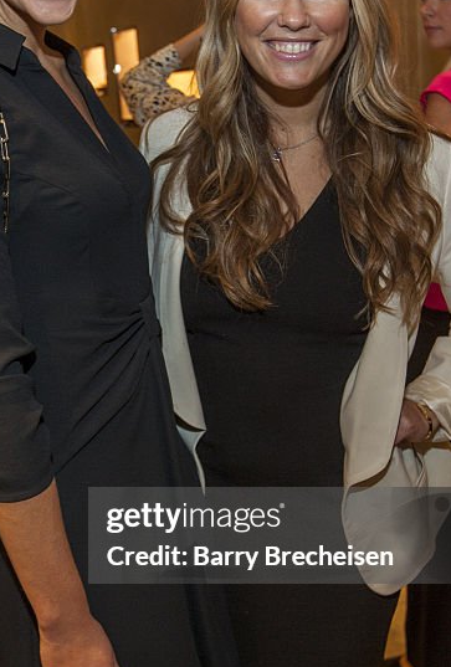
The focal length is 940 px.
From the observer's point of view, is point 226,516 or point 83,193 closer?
point 83,193

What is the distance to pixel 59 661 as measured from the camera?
1.15 m

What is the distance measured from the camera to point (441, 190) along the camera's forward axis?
1.51 meters

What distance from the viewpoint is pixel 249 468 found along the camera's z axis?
1.47 m

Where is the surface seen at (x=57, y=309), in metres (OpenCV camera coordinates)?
(-0.20, -0.03, 1.12)

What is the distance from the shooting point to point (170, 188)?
4.94ft

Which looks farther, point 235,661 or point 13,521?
point 235,661

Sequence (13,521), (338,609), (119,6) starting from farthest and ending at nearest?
(119,6), (338,609), (13,521)

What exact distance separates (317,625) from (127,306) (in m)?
0.63

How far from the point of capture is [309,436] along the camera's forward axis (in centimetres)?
146

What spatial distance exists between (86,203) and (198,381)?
1.54ft

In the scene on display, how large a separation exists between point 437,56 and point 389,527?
3.58 meters

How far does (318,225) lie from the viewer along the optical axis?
58.0 inches

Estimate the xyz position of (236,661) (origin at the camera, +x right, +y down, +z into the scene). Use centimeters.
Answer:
(2, 51, 149)

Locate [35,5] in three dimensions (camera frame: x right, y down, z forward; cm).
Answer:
(-23, -39, 112)

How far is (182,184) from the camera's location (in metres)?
1.52

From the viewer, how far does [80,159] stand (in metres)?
1.10

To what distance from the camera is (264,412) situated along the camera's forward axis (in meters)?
1.46

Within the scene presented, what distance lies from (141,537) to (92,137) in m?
0.52

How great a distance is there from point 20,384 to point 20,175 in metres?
0.23

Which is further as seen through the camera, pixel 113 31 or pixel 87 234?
pixel 113 31

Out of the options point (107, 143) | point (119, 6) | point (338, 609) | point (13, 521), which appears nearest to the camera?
point (13, 521)

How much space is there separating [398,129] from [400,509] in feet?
1.98
